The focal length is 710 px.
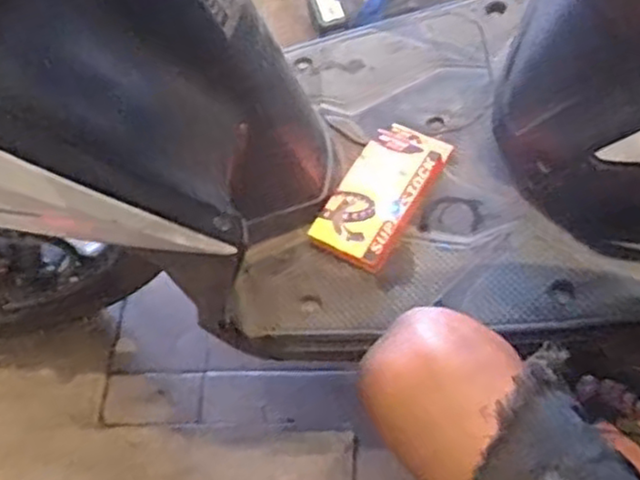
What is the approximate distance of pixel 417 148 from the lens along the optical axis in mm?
699

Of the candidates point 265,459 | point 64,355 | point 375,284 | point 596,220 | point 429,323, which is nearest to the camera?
point 429,323

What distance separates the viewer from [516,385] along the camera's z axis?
0.507m

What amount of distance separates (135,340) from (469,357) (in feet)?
2.134

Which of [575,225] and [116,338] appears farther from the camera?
[116,338]

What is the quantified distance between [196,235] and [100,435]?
57.5 centimetres

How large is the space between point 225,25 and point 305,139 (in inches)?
7.39

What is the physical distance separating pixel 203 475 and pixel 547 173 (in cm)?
58.7

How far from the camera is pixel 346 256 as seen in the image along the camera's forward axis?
672 millimetres

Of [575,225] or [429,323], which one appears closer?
[429,323]

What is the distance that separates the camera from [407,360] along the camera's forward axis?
1.689 feet

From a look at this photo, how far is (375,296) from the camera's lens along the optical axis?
669mm

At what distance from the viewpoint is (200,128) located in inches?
20.63

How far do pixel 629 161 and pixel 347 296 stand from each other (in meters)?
0.282

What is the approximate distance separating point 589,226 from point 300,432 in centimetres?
48.5

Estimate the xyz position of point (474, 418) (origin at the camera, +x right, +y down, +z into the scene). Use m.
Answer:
(0.107, 0.122, 0.492)

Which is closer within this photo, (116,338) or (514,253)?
(514,253)

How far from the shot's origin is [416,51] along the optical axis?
2.626 ft

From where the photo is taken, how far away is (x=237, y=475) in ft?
3.047

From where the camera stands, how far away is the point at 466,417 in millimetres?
494

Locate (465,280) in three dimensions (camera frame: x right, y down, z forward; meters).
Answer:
(0.135, 0.037, 0.652)

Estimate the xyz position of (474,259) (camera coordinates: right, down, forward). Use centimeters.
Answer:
(14.4, 1.8, 65.6)

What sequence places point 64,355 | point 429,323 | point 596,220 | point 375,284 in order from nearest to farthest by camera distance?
point 429,323
point 596,220
point 375,284
point 64,355
